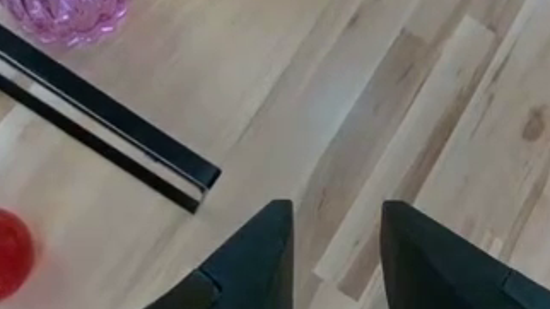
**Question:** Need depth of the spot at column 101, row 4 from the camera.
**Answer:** Depth: 27.9 cm.

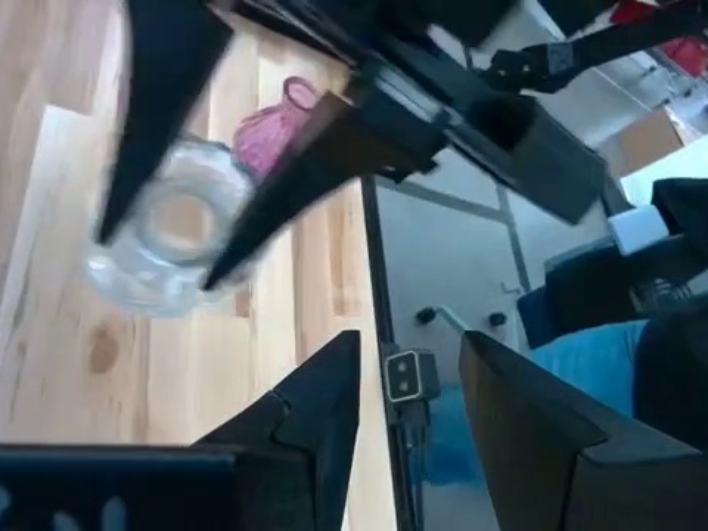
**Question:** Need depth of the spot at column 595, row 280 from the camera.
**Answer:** Depth: 126.9 cm.

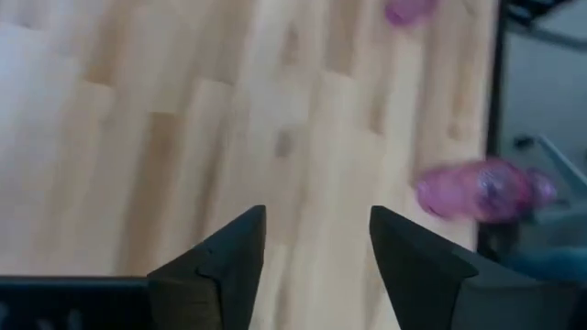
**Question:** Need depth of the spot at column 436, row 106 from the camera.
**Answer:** Depth: 37.6 cm.

